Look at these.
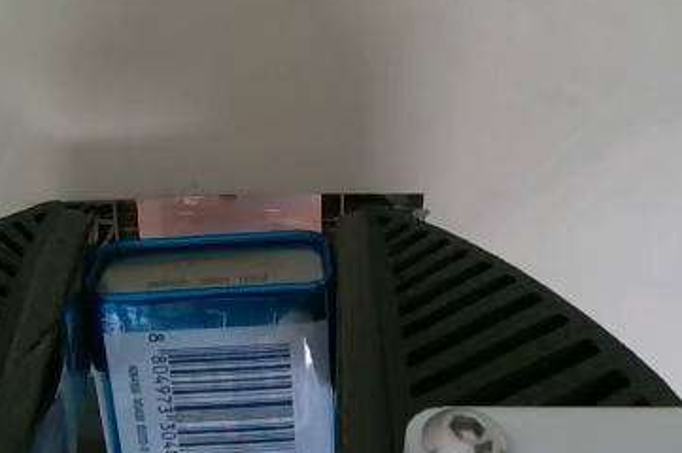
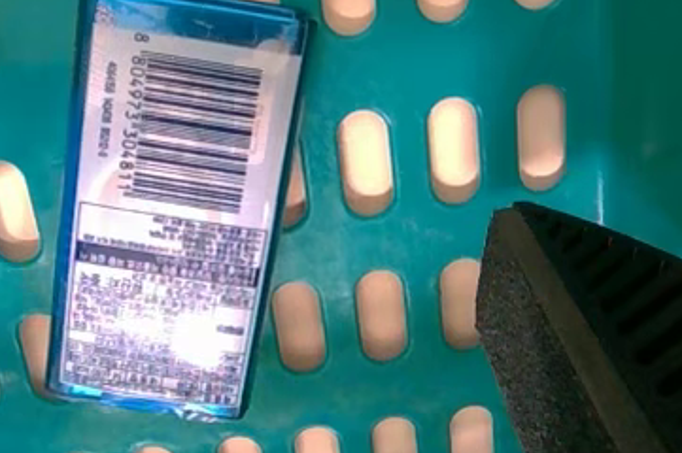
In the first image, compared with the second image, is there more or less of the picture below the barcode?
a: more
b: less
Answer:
b
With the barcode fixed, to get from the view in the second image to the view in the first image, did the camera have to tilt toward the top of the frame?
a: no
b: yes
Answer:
b
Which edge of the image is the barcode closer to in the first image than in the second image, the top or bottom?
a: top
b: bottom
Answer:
b
